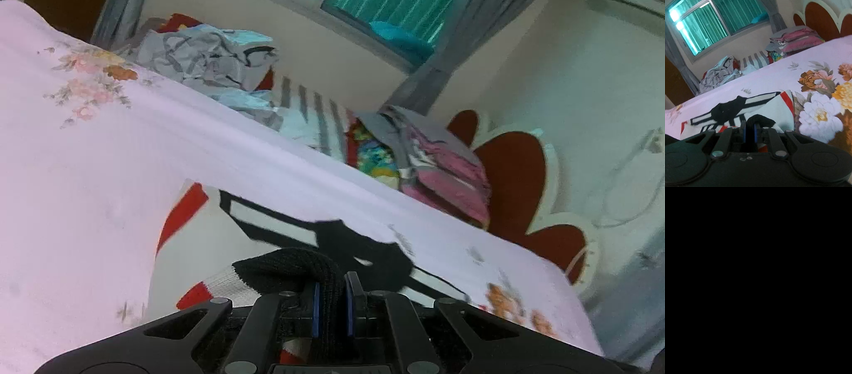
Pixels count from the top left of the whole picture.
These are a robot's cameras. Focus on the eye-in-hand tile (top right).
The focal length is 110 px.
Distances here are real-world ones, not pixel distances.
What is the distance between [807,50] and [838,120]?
1.337 ft

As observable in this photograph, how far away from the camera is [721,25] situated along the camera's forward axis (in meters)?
1.521

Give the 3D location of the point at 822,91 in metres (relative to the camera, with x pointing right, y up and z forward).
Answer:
(0.191, 0.007, 0.276)

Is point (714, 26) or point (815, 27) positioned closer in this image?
point (815, 27)

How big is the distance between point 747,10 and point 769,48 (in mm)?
993

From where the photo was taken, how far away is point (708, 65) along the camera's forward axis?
1.773 meters

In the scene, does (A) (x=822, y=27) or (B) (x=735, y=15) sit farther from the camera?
(B) (x=735, y=15)

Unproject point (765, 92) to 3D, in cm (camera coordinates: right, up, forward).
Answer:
(2.3, 0.4, 38.1)

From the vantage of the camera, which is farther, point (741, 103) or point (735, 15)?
point (735, 15)

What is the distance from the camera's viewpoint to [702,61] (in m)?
1.714

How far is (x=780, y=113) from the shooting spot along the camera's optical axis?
263mm

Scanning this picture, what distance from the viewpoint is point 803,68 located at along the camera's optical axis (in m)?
0.395

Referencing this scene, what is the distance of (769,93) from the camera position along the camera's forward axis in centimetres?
35.6

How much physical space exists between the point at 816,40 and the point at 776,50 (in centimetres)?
42.8

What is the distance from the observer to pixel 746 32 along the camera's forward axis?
5.249 ft

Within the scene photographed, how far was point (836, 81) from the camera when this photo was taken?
274mm

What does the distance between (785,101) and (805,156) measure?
0.241 meters
